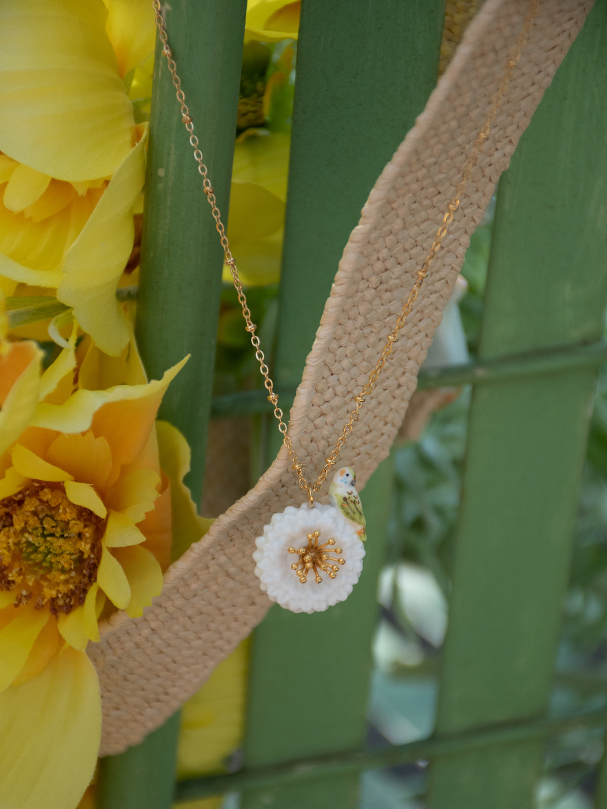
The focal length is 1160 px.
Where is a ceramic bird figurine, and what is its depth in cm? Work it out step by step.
Location: (348, 498)
Edge pixels: (338, 471), (363, 541)
Apparent span = √((363 − 338)² + (541 − 471)²) = 74 px
Real span ≈ 1.4 cm
Depth = focal length × real span ÷ apparent span = 1160 × 1.4 ÷ 74 = 21.9 cm
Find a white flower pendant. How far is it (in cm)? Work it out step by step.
Location: (308, 557)
Edge pixels: (268, 596), (350, 520)
Apparent span = √((350 − 268)² + (596 − 520)²) = 112 px
Real span ≈ 2.0 cm
Depth = focal length × real span ÷ apparent span = 1160 × 2.0 ÷ 112 = 20.7 cm
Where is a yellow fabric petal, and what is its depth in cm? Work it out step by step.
Location: (105, 258)
Edge pixels: (91, 335), (144, 137)
Apparent span = √((144 − 91)² + (335 − 137)²) = 205 px
Real span ≈ 3.6 cm
Depth = focal length × real span ÷ apparent span = 1160 × 3.6 ÷ 205 = 20.4 cm
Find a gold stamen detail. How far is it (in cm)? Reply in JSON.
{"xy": [316, 559], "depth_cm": 21.0}
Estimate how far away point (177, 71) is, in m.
0.21
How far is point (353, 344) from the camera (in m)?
0.21
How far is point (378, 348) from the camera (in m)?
0.21
